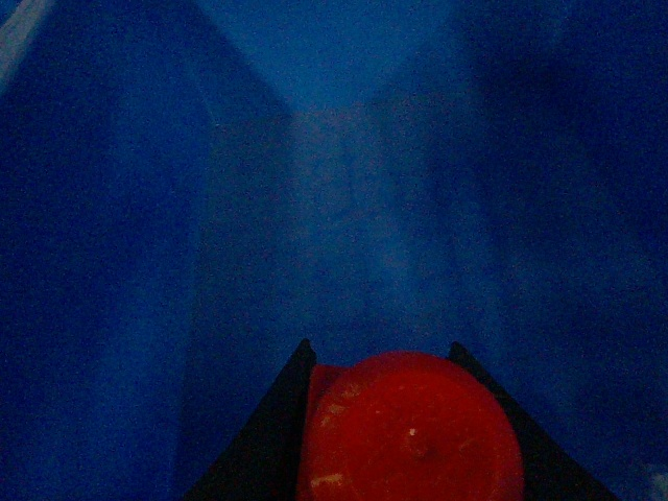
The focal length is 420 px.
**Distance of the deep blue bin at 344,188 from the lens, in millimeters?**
approx. 336 mm

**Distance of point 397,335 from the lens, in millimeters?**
approx. 267 mm

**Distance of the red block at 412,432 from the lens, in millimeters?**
approx. 64 mm

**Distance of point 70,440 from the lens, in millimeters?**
approx. 168 mm

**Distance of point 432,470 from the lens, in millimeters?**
approx. 61 mm

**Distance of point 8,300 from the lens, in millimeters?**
approx. 150 mm

